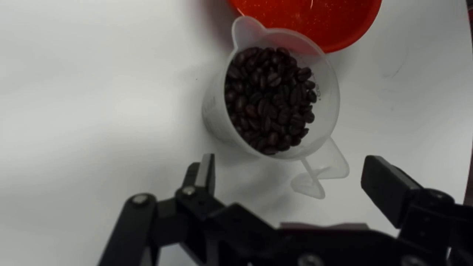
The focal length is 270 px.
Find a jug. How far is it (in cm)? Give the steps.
Pixel: (288, 40)
Edge pixels: (252, 154), (322, 51)
Size in the image = √((322 − 252)² + (154 − 51)²) = 125 px
Actual size ≈ 8.5 cm
Distance = focal length × actual size / size in the image = 270 × 8.5 / 125 = 18.4 cm
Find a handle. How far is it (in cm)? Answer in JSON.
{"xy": [306, 185], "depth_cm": 27.0}
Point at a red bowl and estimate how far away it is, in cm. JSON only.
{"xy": [334, 21], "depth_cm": 25.7}
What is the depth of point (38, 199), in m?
0.200
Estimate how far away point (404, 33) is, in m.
0.323
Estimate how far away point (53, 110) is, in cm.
20.5
